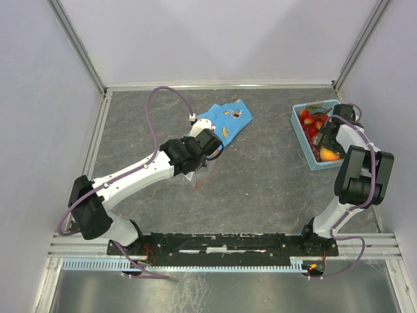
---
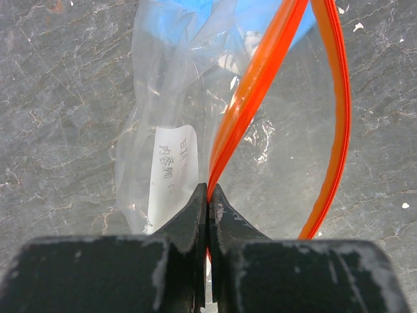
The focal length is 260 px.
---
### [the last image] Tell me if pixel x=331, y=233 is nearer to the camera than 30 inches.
yep

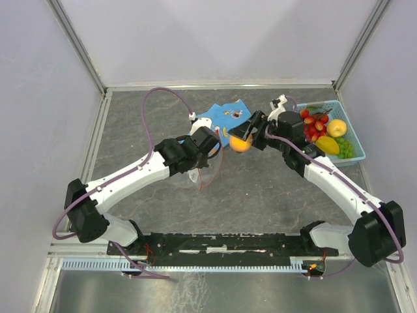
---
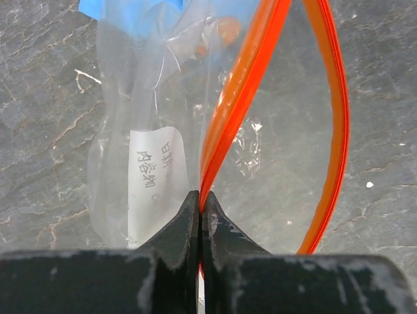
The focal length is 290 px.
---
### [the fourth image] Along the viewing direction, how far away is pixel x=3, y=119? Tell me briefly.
Approximately 12.1 inches.

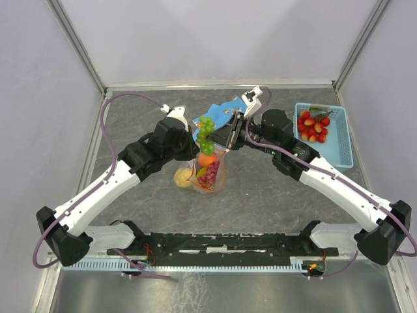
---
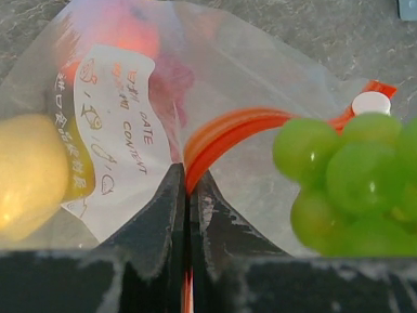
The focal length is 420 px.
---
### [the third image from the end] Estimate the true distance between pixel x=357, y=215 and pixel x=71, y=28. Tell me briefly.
Around 14.5 inches, point to point.

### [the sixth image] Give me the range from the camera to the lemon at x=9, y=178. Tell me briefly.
10.7 inches from the camera.

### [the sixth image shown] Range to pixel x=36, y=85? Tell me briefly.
I'd estimate 13.0 inches.

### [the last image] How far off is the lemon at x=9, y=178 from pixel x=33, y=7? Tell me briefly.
Approximately 5.7 inches.

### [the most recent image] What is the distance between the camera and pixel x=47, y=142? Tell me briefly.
Looks like 11.5 inches.

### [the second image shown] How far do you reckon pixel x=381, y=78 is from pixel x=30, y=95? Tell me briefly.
Just about 16.6 inches.

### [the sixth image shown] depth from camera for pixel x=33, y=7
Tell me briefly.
Estimated at 12.8 inches.

